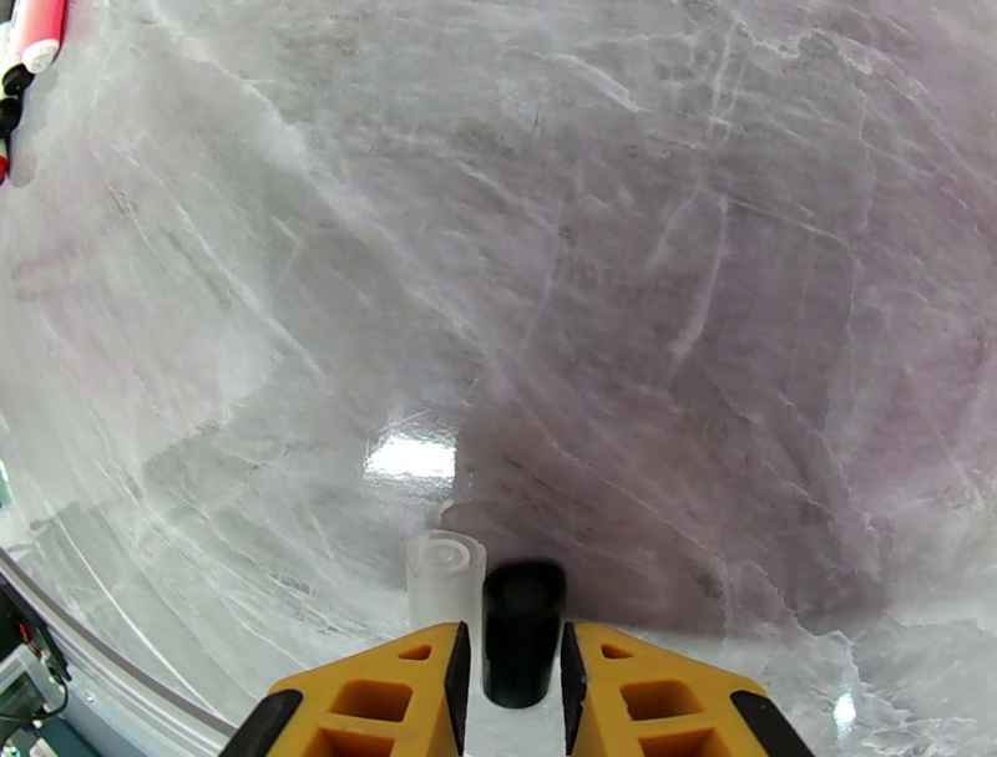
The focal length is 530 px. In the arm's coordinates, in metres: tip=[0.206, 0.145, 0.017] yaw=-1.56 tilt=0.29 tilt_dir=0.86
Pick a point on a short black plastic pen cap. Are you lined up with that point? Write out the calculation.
Short black plastic pen cap: pixel (525, 629)
Spot straight below the gripper: (524, 642)
Offset right in the image ≈ 0.000 m
Offset up in the image ≈ 0.004 m
Image right, in the arm's axes = (cos(yaw), sin(yaw)) = (cos(-1.56), sin(-1.56)) = (0.011, -1.000)
Image up, in the arm's axes = (-sin(yaw), cos(yaw)) = (1.000, 0.011)
Move = offset right × image right + offset up × image up = 0.000 × (0.011, -1.000) + 0.004 × (1.000, 0.011) = (0.004, 0.000) m
Goal = tip + move = (0.206, 0.145) + (0.004, 0.000) = (0.210, 0.145) m
Length of the move = √(0.004² + 0.000²) = 0.004 m
Lined up (within 0.02 m)? 0.004 < 0.02, so yes
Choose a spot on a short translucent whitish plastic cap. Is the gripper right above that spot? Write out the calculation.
Short translucent whitish plastic cap: pixel (443, 582)
Spot straight below the gripper: (524, 642)
Offset right in the image ≈ -0.018 m
Offset up in the image ≈ 0.007 m
Image right, in the arm's axes = (cos(yaw), sin(yaw)) = (cos(-1.56), sin(-1.56)) = (0.011, -1.000)
Image up, in the arm's axes = (-sin(yaw), cos(yaw)) = (1.000, 0.011)
Move = offset right × image right + offset up × image up = -0.018 × (0.011, -1.000) + 0.007 × (1.000, 0.011) = (0.007, 0.018) m
Goal = tip + move = (0.206, 0.145) + (0.007, 0.018) = (0.213, 0.163) m
Length of the move = √(0.007² + 0.018²) = 0.019 m
Lined up (within 0.02 m)? 0.019 < 0.02, so yes
